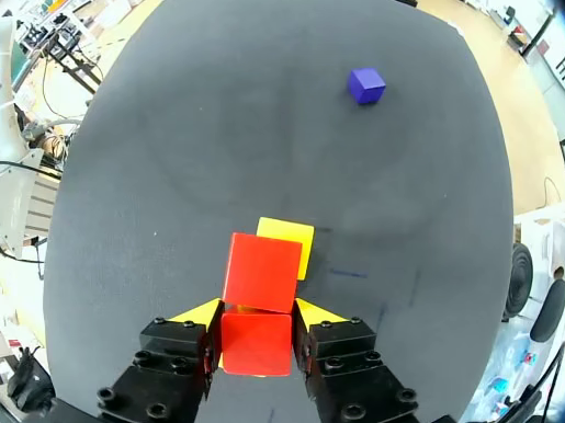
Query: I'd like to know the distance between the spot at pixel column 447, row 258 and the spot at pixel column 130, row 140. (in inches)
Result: 15.7in
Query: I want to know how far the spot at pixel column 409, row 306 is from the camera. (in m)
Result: Roughly 0.195m.
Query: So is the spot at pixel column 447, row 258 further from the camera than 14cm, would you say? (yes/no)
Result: yes
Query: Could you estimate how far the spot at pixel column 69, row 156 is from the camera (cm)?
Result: It's about 24.2cm away.
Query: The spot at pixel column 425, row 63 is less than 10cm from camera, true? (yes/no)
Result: no
